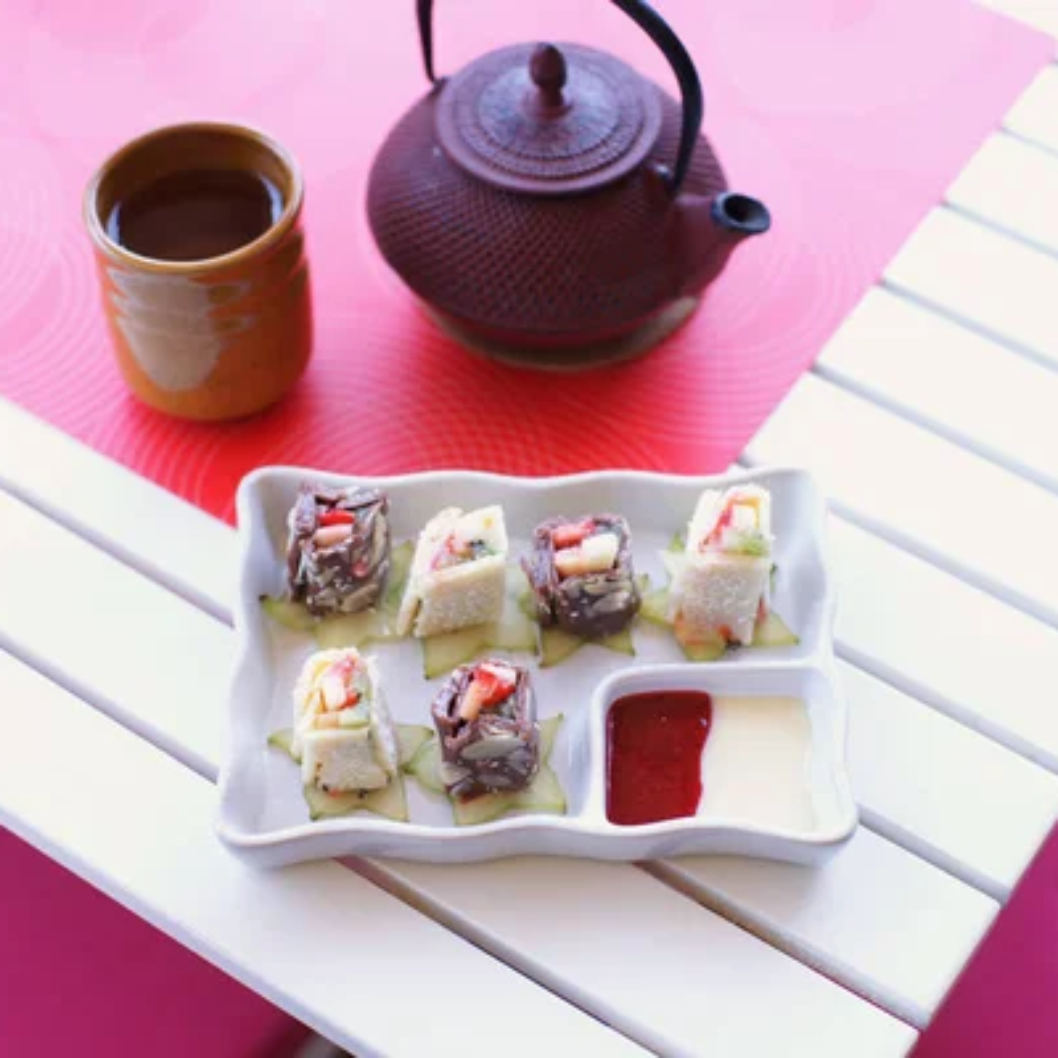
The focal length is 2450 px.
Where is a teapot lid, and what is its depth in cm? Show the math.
Location: (548, 117)
Opposite edges: (437, 117), (659, 120)
Apparent span = sqrt((659 - 437)**2 + (120 - 117)**2) = 222 px
True span ~ 8.5 cm
Distance from the camera = focal length * true span / apparent span = 2450 * 8.5 / 222 = 93.8 cm
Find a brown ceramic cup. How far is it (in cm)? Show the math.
Location: (207, 297)
Opposite edges: (183, 125), (223, 419)
Apparent span = sqrt((223 - 183)**2 + (419 - 125)**2) = 297 px
True span ~ 11.5 cm
Distance from the camera = focal length * true span / apparent span = 2450 * 11.5 / 297 = 94.9 cm
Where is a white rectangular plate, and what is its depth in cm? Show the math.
Location: (559, 691)
Opposite edges: (231, 696), (829, 659)
Apparent span = sqrt((829 - 231)**2 + (696 - 659)**2) = 599 px
True span ~ 21.7 cm
Distance from the camera = focal length * true span / apparent span = 2450 * 21.7 / 599 = 88.8 cm
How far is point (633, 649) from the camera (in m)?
0.912
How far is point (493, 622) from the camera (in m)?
0.914
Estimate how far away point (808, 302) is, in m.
1.032
